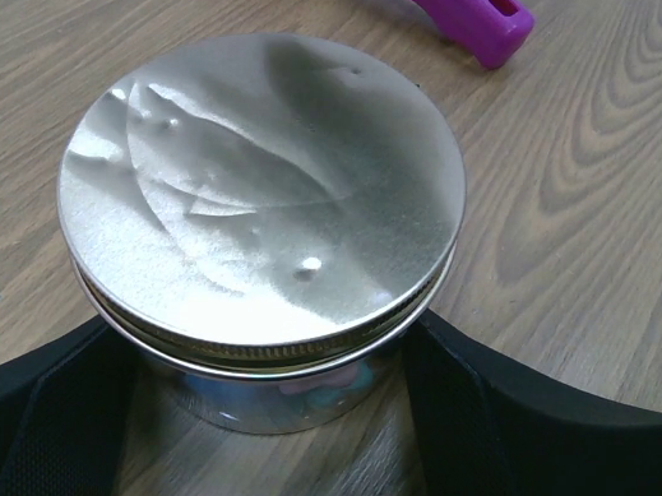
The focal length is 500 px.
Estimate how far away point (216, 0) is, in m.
0.241
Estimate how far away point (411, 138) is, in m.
0.100
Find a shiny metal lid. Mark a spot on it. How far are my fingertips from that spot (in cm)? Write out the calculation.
Where the fingertips would meet: at (271, 310), depth ≈ 14.9 cm
Shiny metal lid: at (262, 189), depth ≈ 9.3 cm
Forward = object depth - fingertip depth = 9.3 - 14.9 = -5.6 cm
Right of the fingertips ≈ 0.1 cm
Down from the fingertips ≈ -2.9 cm
Straight-line distance = √(forward² + right² + down²) = √((-5.6)² + 0.1² + (-2.9)²) = 6.3 cm
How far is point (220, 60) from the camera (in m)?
0.111
